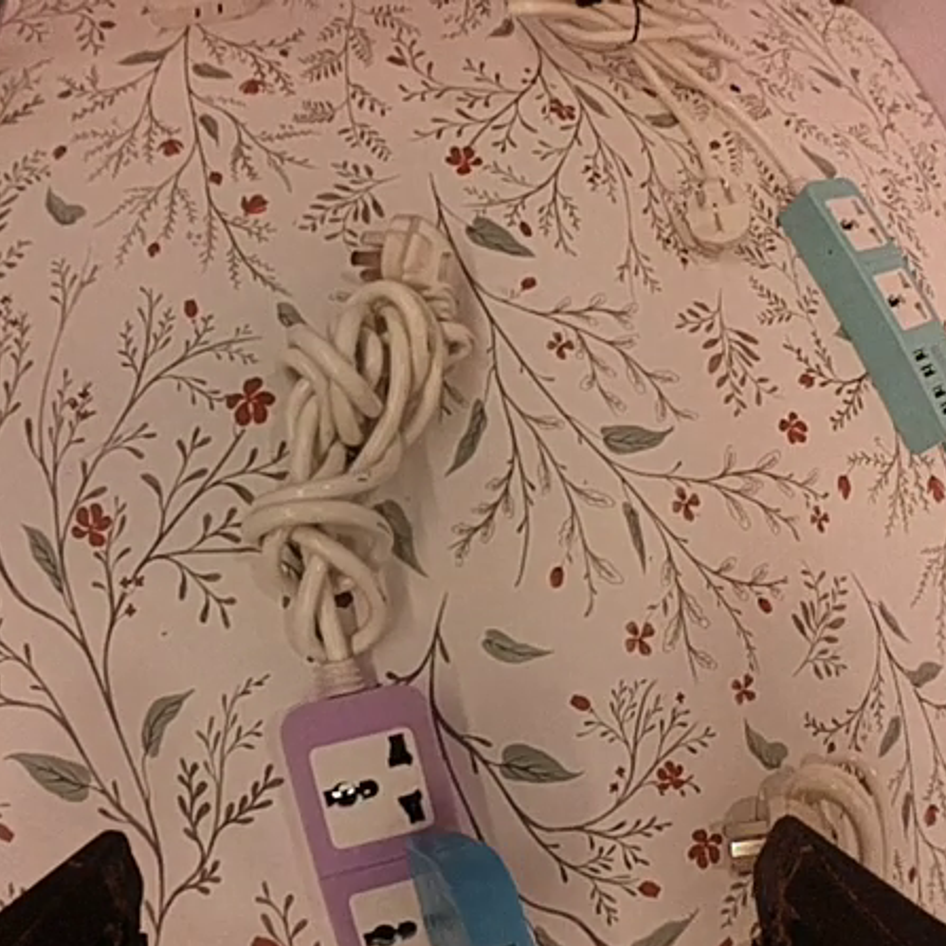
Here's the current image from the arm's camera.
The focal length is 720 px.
[request] If a tool sweeps the purple power strip near (373, 784) leftward in the camera image, does the purple power strip near (373, 784) get closer to the white plug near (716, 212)?
[reply] No
[request] Counting the teal power strip near (913, 360) and the white plug, how many lie further right in the image than the white plug: none or one?
[reply] One
[request] If the purple power strip near (373, 784) were moved slightly leftward in the frame, would it get farther from the teal power strip near (913, 360) in the image?
[reply] Yes
